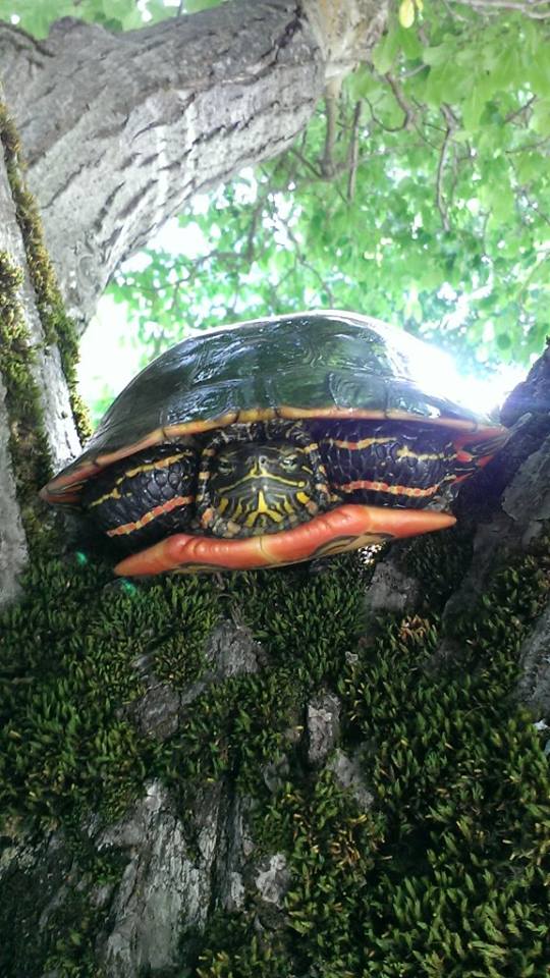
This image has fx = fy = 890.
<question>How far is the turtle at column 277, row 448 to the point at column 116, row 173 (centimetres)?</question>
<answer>11.1 centimetres</answer>
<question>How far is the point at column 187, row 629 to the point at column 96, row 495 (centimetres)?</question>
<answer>4.2 centimetres</answer>
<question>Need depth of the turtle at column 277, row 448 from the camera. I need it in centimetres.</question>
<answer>21.8 centimetres</answer>
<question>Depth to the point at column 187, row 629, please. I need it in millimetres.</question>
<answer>190 millimetres</answer>
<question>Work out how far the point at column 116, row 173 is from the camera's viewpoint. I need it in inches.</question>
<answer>10.6 inches</answer>
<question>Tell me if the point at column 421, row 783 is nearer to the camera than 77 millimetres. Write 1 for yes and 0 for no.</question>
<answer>0</answer>
